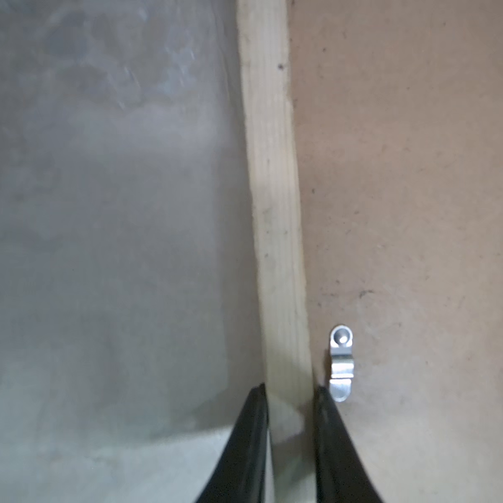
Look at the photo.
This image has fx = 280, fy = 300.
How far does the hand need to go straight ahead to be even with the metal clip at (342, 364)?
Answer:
1.3cm
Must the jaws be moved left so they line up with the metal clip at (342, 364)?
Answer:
no
